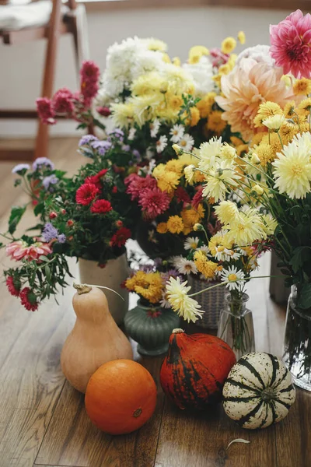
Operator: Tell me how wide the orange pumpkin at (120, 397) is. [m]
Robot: About 0.119 m.
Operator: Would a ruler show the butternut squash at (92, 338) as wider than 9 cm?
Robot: yes
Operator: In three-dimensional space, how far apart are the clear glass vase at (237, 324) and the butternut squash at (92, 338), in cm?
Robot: ~26.0 cm
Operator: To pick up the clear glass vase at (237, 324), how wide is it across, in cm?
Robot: It's about 6.2 cm across.
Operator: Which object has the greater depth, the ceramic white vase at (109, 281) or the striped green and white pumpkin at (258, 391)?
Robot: That would be the ceramic white vase.
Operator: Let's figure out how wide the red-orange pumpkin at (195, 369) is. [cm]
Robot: 13.2 cm or so.
